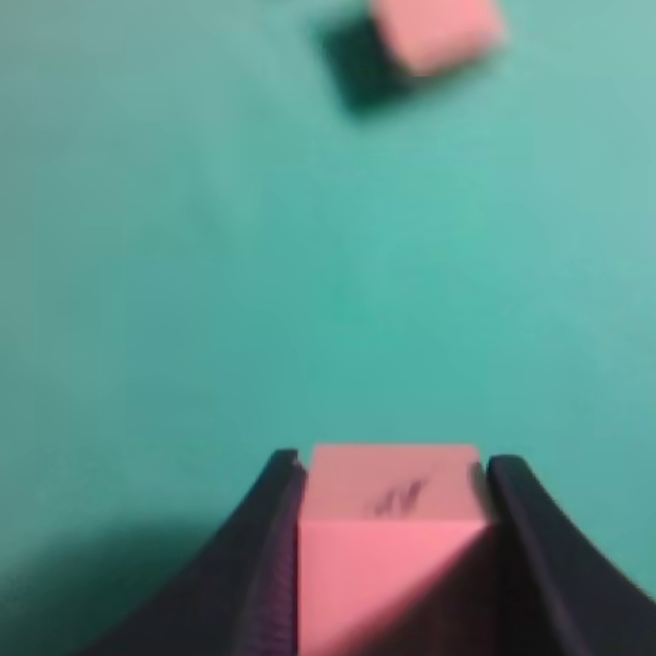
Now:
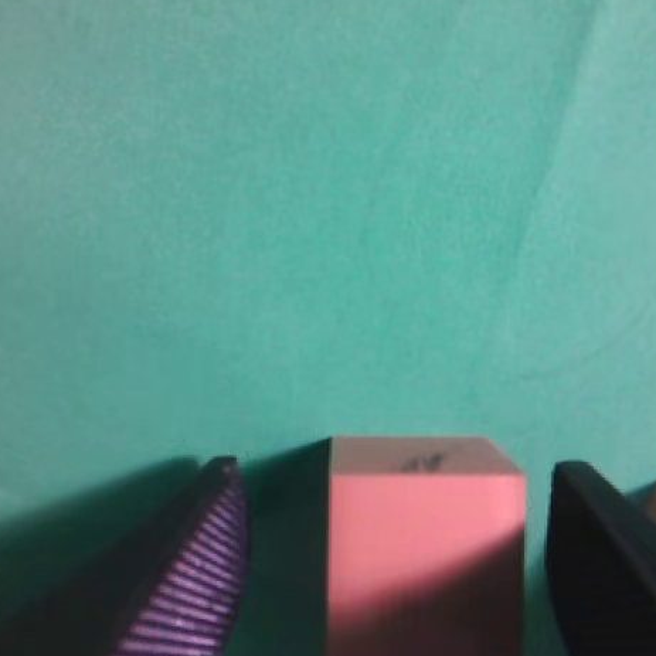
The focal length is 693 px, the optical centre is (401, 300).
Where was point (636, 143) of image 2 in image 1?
out of view
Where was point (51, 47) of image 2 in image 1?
out of view
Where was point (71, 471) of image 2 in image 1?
out of view
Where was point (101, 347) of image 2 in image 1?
out of view
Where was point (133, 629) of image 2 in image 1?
on the gripper
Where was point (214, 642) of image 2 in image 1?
on the gripper
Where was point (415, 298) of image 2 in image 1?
out of view
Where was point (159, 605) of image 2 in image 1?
on the gripper
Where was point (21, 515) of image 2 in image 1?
out of view
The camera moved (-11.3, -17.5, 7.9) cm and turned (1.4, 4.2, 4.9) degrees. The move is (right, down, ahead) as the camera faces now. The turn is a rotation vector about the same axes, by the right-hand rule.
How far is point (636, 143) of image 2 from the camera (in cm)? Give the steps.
In image 1: out of view, so can't triangulate
Estimated depth ≈ 13.8 cm
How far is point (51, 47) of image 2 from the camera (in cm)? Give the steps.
In image 1: out of view, so can't triangulate
Estimated depth ≈ 13.0 cm
